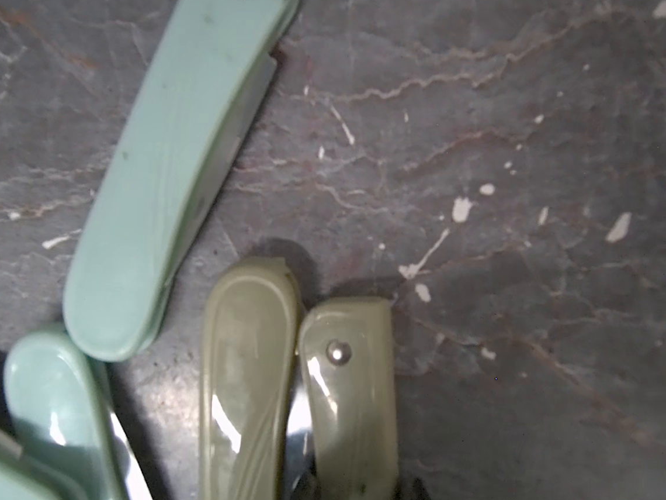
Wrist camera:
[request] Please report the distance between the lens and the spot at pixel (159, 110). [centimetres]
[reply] Its depth is about 9 centimetres.
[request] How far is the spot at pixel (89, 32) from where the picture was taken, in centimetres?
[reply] The spot at pixel (89, 32) sits about 10 centimetres away.
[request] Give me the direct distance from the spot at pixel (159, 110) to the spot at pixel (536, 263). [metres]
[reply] Straight line: 0.09 metres.
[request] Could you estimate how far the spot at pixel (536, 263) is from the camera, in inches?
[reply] 3 inches.
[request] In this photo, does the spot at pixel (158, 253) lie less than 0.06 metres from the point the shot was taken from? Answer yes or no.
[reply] No
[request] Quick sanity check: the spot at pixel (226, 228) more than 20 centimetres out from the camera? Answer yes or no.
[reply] No
